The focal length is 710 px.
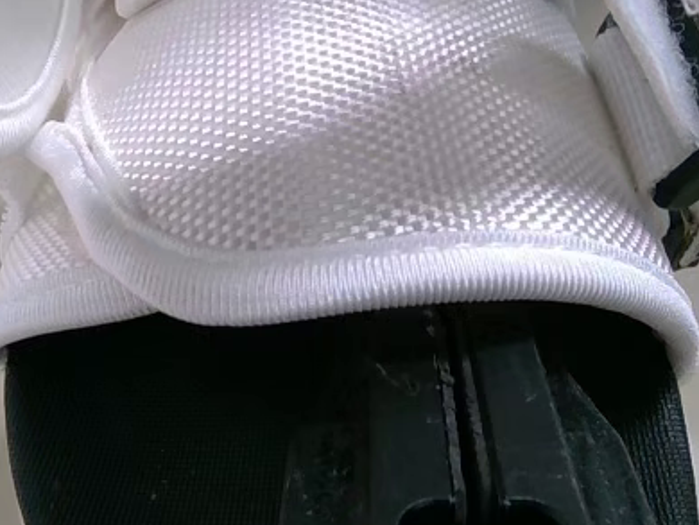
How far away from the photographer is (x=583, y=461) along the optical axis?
0.202 feet

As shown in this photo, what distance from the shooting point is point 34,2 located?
0.286ft

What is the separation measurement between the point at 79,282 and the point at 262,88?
0.101 ft

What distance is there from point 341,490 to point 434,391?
1.2cm

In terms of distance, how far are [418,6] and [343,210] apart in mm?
34

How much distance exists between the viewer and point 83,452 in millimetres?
89

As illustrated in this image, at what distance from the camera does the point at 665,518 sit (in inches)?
3.20

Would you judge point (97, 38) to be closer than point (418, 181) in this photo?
No

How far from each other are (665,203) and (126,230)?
2.49 inches

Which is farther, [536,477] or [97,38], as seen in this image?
[97,38]

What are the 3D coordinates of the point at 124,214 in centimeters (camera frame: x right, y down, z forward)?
(-2.4, -0.5, 7.6)

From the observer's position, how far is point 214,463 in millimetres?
83

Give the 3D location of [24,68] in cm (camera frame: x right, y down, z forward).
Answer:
(-4.1, -2.4, 8.7)

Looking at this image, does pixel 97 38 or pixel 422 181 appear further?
pixel 97 38

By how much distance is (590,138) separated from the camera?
0.278 ft

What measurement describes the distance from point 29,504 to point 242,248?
0.156 feet

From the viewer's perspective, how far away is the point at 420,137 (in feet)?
0.248

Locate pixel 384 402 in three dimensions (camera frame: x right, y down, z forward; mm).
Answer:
(3, 13, 64)

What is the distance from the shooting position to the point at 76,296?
3.24 inches

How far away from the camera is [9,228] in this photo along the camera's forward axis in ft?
0.325

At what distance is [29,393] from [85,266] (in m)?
0.024
